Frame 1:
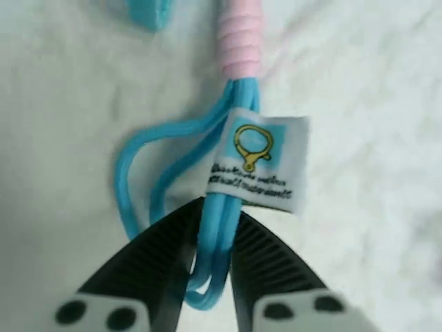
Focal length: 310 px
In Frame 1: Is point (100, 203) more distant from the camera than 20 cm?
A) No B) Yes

A) No

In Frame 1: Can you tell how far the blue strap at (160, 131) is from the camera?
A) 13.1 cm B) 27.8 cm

A) 13.1 cm

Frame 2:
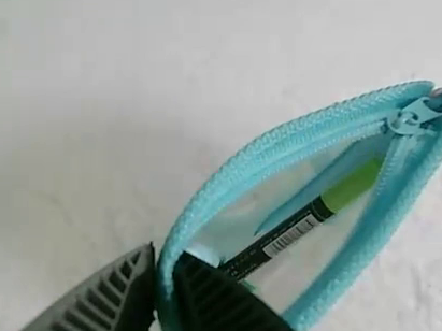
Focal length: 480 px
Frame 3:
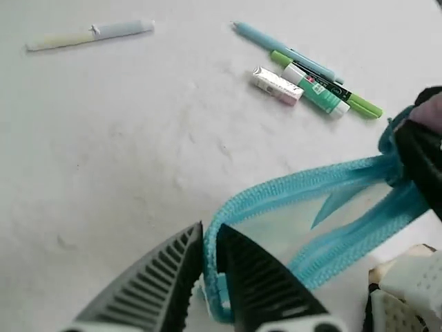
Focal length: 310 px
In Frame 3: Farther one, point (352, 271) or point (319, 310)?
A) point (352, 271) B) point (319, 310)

A) point (352, 271)

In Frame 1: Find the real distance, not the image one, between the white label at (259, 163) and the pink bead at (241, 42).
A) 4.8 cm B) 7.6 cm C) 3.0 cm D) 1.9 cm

A) 4.8 cm

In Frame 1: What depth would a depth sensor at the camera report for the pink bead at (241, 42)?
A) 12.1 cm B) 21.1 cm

A) 12.1 cm

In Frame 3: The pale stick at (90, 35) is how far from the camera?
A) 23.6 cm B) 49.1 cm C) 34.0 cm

C) 34.0 cm

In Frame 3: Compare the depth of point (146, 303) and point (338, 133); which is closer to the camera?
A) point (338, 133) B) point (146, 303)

B) point (146, 303)

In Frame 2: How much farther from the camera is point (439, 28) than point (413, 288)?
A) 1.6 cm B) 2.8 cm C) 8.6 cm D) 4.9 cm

C) 8.6 cm

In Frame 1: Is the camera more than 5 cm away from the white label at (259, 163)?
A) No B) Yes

B) Yes

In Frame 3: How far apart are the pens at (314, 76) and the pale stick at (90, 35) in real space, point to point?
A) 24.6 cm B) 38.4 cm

A) 24.6 cm

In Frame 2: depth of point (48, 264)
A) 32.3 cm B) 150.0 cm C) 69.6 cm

A) 32.3 cm

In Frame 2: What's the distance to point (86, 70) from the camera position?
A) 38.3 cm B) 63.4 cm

A) 38.3 cm

